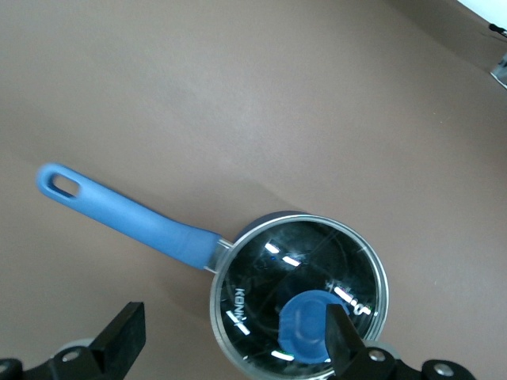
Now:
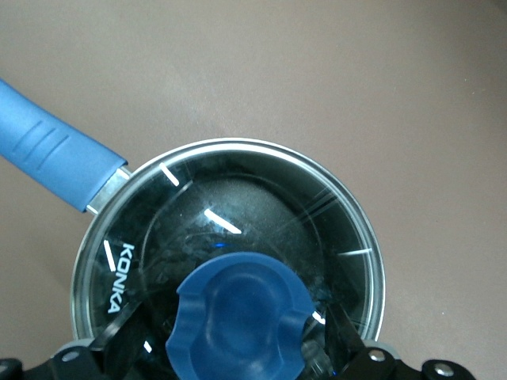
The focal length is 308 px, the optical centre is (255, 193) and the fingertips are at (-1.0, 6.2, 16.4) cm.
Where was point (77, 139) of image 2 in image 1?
[194, 232]
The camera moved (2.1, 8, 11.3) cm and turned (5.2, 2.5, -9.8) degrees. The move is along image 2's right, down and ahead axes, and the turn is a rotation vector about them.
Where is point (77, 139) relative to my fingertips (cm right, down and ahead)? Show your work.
Same point in image 1: (194, 232)
Lens distortion: small
Without the rotation = (194, 232) rotated by (-5.2, -2.5, 9.8) degrees = (171, 249)
Shift in y = 249 - 139 = 110 px
Pixels from centre = 249 - 193 = 56 px
Depth = (focal length * move down - pixels from centre * move ahead) / shift = (308 * 8 - 56 * 11.3) / 110 = (2464 - 632.8) / 110 = 1831.2 / 110 = 16.6 cm
Right of the camera = (x - centre x) * depth / focal length = (77 - 255) * 16.6 / 308 = -9.6 cm
Down from the camera = (y - centre y) * depth / focal length = (139 - 193) * 16.6 / 308 = -2.9 cm
Offset = (right, down, depth) - fingertips = (-9.6, -2.9, 16.6) - (-1.0, 6.2, 16.4) = (-8.6, -9.1, 0.2) cm
Between the fingers? no
